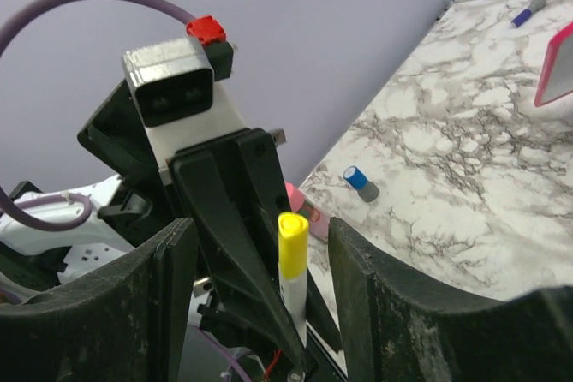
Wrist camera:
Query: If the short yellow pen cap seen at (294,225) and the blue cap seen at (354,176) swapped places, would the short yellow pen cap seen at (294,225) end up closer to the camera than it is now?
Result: No
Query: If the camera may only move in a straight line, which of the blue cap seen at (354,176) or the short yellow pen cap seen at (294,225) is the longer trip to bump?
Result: The blue cap
